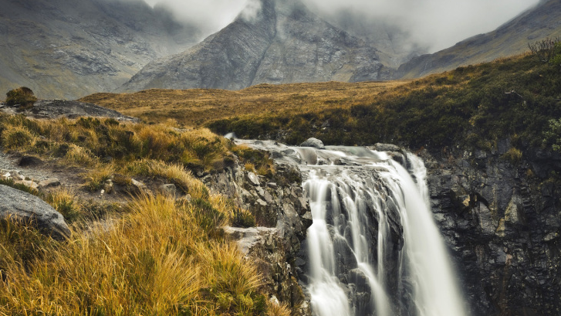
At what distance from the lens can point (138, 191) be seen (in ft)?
22.4

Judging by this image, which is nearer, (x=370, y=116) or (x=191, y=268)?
(x=191, y=268)

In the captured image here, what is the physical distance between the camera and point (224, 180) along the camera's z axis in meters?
10.4

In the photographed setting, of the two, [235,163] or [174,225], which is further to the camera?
[235,163]

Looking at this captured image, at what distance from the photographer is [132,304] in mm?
2678

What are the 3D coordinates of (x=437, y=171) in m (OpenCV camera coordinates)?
(10.66, 1.00, 20.71)

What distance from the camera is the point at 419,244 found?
17.0 metres

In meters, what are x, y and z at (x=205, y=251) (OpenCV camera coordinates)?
(-1.14, 1.41, 4.14)

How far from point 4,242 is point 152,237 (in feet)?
5.88

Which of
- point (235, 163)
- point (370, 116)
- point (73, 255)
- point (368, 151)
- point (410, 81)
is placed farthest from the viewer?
point (410, 81)

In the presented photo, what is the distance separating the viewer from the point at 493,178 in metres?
19.0

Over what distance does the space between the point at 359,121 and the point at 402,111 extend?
3716 mm

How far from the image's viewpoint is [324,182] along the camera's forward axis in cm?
1510

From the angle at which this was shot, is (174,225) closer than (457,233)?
Yes

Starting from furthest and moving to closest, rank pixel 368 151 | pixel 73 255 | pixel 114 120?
pixel 368 151
pixel 114 120
pixel 73 255

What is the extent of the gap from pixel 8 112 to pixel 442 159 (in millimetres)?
30200

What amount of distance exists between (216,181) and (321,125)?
2024 centimetres

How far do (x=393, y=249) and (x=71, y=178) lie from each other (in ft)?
47.6

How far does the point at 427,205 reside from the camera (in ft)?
61.7

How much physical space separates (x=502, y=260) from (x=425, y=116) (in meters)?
11.9

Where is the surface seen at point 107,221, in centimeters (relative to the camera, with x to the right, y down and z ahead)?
(-305, 112, 474)

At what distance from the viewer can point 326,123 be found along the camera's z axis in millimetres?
29062

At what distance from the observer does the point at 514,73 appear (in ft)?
80.7
